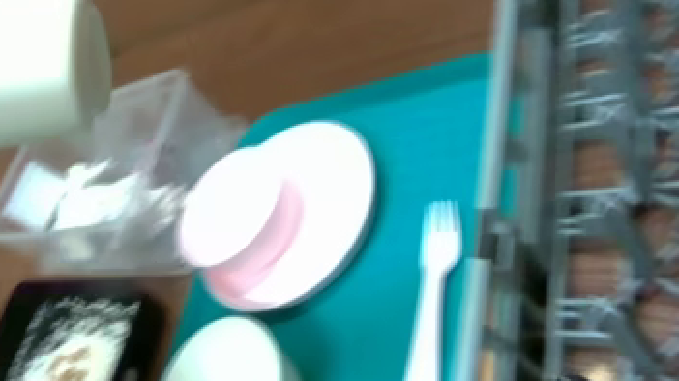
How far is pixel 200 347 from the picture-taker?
485 millimetres

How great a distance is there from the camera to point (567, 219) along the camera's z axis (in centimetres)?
41.0

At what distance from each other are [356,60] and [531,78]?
250mm

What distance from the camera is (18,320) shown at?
0.739 meters

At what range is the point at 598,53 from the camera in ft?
1.542

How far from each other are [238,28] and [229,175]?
31.1 centimetres

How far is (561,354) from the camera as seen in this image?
37.4 centimetres

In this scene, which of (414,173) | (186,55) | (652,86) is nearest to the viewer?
(652,86)

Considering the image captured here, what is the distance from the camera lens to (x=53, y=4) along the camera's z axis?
0.744 feet

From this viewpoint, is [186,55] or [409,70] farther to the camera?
[186,55]

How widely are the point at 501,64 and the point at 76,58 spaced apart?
253 millimetres

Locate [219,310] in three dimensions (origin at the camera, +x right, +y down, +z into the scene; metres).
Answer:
(-0.109, 0.108, 0.559)

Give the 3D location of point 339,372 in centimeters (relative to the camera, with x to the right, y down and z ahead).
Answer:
(-0.2, 13.0, 45.8)

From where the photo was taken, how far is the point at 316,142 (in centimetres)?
57.9

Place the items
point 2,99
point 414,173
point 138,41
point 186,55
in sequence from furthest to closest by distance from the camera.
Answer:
point 138,41, point 186,55, point 414,173, point 2,99

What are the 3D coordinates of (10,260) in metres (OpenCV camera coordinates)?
(-0.472, 0.101, 0.843)

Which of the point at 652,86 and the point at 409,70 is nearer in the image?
the point at 652,86

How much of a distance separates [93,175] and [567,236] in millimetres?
591

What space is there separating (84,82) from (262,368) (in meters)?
0.268

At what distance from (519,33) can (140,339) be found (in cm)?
41.8

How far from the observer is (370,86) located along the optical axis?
577 mm

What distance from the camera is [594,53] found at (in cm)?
47.2

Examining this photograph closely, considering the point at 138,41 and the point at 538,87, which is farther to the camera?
the point at 138,41
